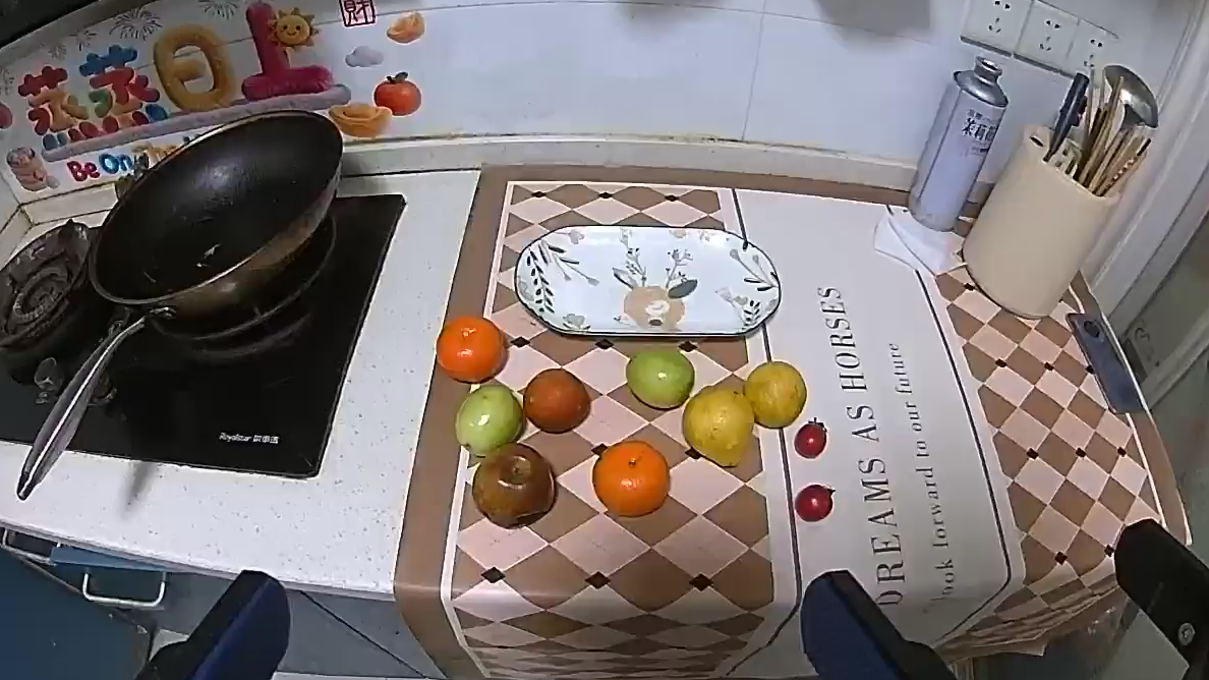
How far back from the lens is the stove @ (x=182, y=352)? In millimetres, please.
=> I'd estimate 633 millimetres.
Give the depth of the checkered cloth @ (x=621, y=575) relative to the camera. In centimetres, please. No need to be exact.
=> That's 48 centimetres.
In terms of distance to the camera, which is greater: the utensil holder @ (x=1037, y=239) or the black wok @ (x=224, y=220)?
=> The black wok, by depth.
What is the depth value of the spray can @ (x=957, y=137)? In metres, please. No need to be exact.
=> That's 0.59 metres.
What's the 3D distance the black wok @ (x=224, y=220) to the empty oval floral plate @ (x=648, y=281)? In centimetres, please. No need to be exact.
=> The distance is about 51 centimetres.
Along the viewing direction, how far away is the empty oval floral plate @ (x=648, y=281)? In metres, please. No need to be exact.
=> Looks like 0.65 metres.
